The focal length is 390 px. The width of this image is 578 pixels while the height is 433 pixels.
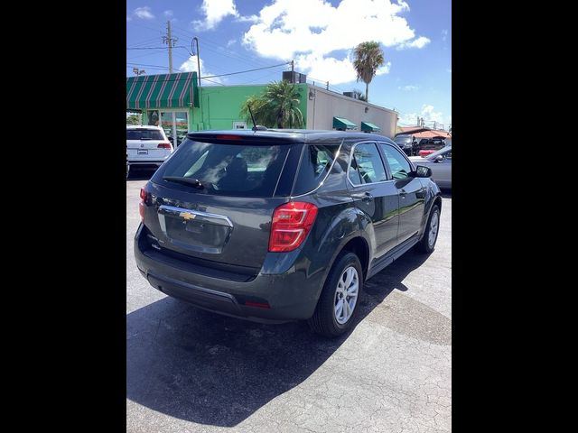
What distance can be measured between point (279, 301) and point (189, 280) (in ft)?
2.25

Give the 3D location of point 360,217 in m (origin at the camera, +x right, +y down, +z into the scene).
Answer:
(0.60, 0.01, 3.21)

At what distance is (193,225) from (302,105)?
20.7 m

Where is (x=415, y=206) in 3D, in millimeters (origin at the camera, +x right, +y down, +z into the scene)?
(1488, -122, 4531)

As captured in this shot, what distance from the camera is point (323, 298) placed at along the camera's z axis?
290 centimetres

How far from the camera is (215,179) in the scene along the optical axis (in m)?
2.90

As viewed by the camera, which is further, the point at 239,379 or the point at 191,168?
the point at 191,168

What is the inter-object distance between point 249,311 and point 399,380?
1.12 m

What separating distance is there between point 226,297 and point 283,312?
15.7 inches

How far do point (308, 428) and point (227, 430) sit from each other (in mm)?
452

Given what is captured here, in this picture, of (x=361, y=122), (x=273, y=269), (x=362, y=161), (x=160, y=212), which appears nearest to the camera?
(x=273, y=269)

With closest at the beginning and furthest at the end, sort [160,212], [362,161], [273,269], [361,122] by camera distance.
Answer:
[273,269], [160,212], [362,161], [361,122]

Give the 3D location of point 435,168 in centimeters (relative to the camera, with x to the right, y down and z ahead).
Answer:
(427, -141, 1125)

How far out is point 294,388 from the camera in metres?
2.52

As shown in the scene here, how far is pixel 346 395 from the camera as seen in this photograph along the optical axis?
2.45 metres

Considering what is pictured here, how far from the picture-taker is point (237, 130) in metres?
3.25

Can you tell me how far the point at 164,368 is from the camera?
2.71m

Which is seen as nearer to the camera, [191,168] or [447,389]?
[447,389]

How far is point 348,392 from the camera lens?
8.13 ft

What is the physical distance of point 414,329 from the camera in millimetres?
3332

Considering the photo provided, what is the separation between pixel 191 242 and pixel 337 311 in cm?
127

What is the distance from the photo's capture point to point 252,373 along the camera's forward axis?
8.77 feet

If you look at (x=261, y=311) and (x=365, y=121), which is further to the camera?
(x=365, y=121)
